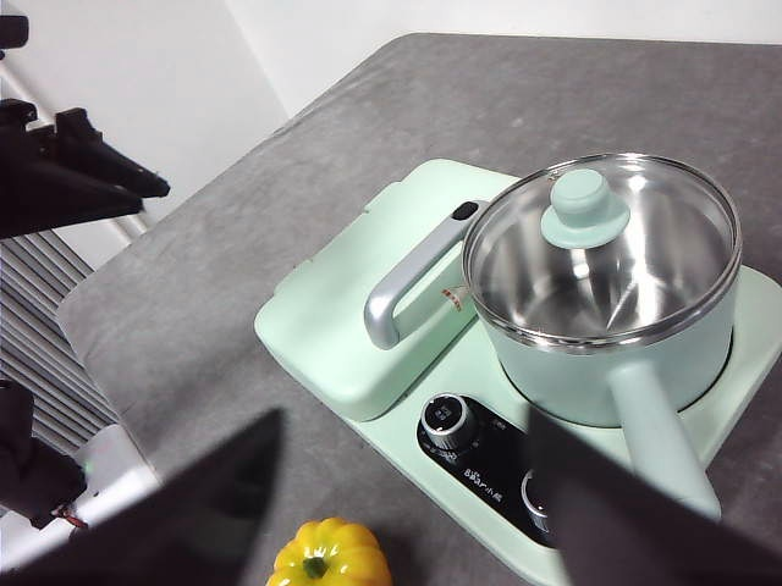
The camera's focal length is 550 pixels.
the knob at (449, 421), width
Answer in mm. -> ~33 mm
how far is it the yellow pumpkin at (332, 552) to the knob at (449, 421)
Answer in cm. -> ~11.1 cm
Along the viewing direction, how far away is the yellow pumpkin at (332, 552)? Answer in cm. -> ~35.6 cm
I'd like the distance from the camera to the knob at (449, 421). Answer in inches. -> ~14.4 in
